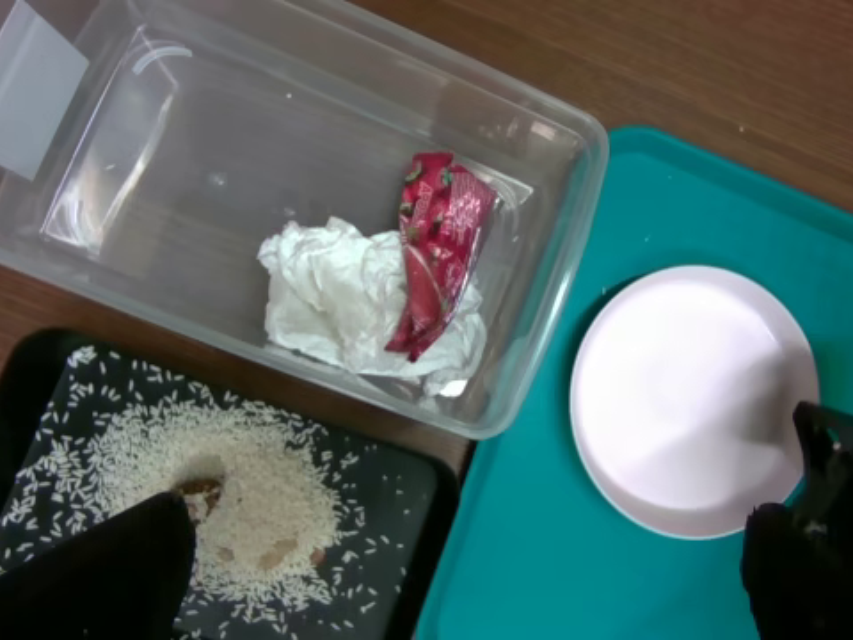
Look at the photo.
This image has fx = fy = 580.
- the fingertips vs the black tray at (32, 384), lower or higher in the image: lower
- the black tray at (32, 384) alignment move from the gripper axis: 26.9 cm left, 11.7 cm down
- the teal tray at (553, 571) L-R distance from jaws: 5.7 cm right
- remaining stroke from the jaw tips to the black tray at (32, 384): 22.7 cm
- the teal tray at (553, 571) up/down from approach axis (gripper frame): 25.4 cm down
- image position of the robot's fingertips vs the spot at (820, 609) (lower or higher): higher
